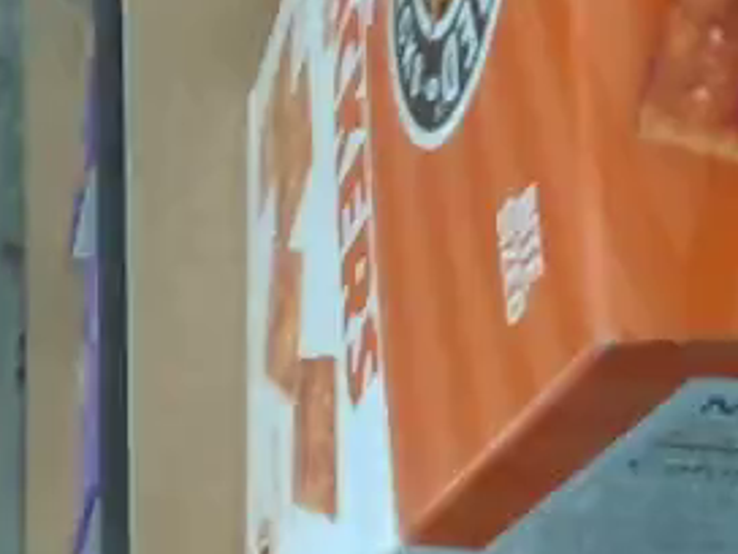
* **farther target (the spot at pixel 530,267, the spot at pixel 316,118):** The spot at pixel 316,118
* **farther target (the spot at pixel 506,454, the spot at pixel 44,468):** The spot at pixel 44,468
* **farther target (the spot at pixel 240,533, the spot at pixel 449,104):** The spot at pixel 240,533
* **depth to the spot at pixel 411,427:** 21.4cm
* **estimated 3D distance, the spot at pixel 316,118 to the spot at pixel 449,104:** 8.6cm
